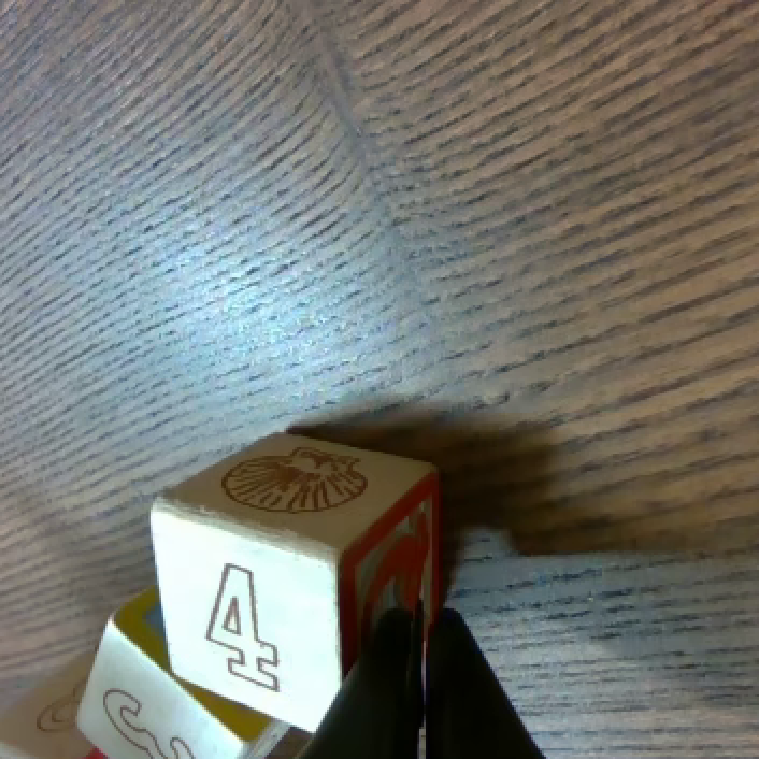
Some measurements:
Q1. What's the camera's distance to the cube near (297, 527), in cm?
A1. 8.7 cm

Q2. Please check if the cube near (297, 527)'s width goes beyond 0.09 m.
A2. nope

